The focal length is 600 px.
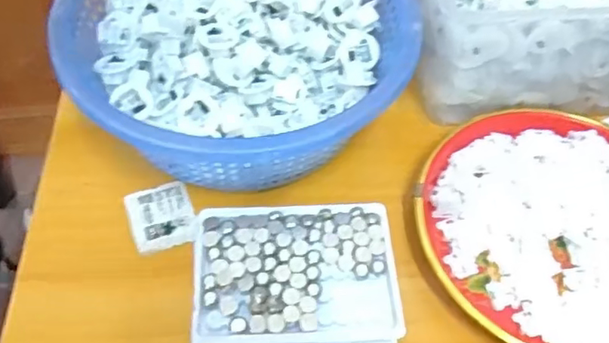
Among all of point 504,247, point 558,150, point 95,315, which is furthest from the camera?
point 558,150

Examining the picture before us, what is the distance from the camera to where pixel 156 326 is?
0.423 m

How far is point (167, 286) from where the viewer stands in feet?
1.454

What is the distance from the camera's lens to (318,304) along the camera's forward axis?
1.237 ft

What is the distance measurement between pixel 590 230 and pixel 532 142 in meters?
0.087

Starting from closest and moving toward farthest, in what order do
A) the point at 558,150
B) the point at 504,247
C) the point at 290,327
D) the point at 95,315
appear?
1. the point at 290,327
2. the point at 95,315
3. the point at 504,247
4. the point at 558,150

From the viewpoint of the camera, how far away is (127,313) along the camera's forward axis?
42.1cm

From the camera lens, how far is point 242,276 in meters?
0.385

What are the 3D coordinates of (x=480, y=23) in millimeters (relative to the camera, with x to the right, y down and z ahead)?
(130, -110, 442)

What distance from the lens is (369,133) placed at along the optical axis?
0.543m

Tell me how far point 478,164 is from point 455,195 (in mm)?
36

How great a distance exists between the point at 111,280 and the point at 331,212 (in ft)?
0.546

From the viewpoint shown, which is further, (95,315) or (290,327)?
(95,315)

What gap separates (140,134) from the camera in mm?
395

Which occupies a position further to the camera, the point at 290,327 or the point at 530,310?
the point at 530,310

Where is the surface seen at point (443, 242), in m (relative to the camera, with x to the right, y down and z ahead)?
(0.106, 0.055, 0.461)

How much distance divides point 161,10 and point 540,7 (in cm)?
30.0

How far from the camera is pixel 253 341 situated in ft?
1.195

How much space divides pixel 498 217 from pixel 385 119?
13.8 cm

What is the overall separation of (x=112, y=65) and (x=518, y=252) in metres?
0.350

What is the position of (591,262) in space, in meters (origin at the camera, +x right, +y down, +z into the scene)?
(0.214, 0.068, 0.451)

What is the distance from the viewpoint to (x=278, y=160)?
0.427m

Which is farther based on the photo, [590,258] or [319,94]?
[319,94]
